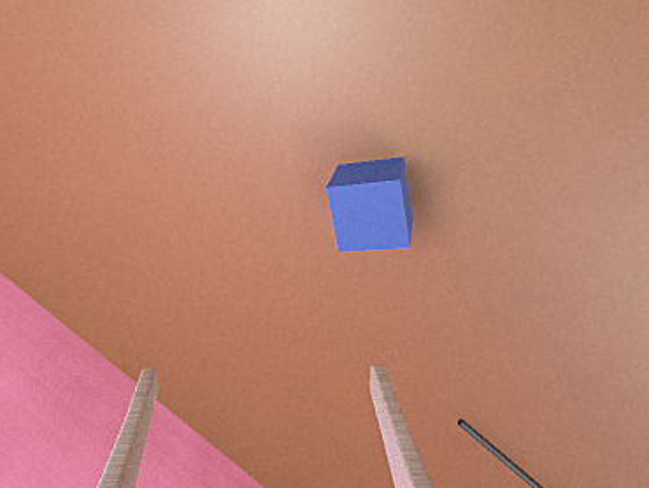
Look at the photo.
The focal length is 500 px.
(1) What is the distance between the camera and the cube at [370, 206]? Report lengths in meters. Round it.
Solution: 0.22 m.
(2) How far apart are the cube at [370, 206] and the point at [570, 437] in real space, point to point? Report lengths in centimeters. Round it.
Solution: 17 cm.
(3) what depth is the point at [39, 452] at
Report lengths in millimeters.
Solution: 283 mm.
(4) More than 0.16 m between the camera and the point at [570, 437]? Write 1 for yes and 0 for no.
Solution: 1
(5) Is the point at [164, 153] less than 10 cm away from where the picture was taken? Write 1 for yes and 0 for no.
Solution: 0
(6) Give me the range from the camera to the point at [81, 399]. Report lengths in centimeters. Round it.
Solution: 32 cm.
